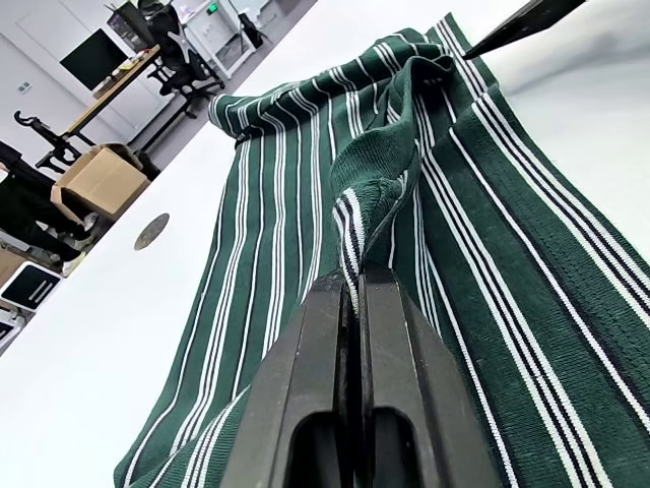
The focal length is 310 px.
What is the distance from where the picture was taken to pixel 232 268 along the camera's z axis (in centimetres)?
25.8

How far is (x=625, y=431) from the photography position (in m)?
0.09

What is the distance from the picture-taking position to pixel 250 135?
37.1 centimetres

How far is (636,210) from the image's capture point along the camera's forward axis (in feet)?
0.41

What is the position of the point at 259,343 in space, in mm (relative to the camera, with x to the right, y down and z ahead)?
(-49, 53, 199)

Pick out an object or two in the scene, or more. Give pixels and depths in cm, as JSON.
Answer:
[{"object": "T-shirt", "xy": [371, 197], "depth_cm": 9.6}]

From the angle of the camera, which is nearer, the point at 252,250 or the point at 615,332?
the point at 615,332

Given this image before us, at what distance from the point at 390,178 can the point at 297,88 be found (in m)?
0.26

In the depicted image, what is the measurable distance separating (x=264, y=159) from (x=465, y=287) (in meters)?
0.27

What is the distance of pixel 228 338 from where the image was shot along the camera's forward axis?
215mm

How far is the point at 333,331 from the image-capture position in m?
0.06

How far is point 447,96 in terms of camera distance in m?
0.23

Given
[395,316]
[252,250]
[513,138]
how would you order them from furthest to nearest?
[252,250], [513,138], [395,316]

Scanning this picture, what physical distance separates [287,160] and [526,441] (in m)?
0.28

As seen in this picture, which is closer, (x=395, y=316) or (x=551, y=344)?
(x=395, y=316)

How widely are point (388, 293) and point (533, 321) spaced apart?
0.277 feet

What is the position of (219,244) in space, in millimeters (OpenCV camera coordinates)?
(-110, -16, 292)

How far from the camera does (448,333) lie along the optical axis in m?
0.13
